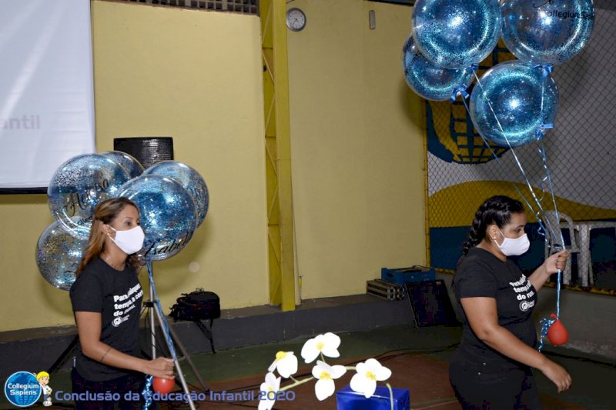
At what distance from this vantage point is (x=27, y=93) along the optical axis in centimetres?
463

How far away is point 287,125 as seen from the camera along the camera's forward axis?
5.70 metres

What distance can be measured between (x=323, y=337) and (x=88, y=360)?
4.77ft

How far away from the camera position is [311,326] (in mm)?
5801

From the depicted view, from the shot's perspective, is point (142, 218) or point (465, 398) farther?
point (142, 218)

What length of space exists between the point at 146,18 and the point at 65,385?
10.9 feet

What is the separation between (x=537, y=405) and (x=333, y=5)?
202 inches

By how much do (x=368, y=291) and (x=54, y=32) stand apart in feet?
13.2

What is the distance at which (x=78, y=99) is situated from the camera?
190 inches

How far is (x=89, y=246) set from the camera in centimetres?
236

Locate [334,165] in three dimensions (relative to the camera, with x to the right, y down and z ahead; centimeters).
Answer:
(29, -44, 639)

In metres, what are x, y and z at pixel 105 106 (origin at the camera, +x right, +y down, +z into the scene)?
(-1.86, -0.90, 5.33)

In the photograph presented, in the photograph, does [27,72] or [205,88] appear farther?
[205,88]

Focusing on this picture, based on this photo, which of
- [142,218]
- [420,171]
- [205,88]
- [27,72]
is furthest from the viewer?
[420,171]

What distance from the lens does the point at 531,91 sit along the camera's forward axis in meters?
2.94

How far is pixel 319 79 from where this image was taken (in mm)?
6301

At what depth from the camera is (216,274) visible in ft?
19.0

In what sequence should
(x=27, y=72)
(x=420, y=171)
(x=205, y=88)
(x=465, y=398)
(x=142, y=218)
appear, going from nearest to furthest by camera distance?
(x=465, y=398)
(x=142, y=218)
(x=27, y=72)
(x=205, y=88)
(x=420, y=171)

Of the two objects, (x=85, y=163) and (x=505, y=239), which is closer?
(x=505, y=239)

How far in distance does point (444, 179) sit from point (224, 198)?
8.81ft

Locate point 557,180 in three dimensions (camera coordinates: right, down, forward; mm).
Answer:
(3260, -322, 7602)

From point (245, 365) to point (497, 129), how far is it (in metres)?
2.96

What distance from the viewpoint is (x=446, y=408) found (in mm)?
3758
